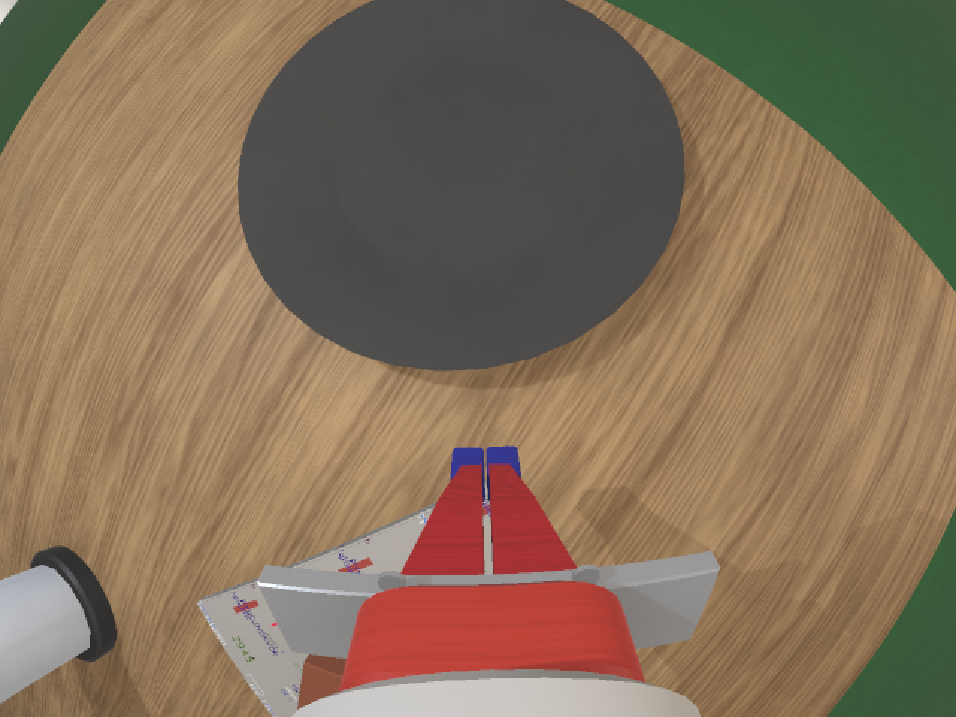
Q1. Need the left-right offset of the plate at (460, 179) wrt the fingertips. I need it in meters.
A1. left 0.010 m

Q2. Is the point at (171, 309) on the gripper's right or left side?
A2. left

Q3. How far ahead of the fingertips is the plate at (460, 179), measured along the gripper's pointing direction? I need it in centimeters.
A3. 10.8 cm

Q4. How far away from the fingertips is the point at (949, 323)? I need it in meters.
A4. 0.338 m

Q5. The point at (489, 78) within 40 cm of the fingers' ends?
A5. yes

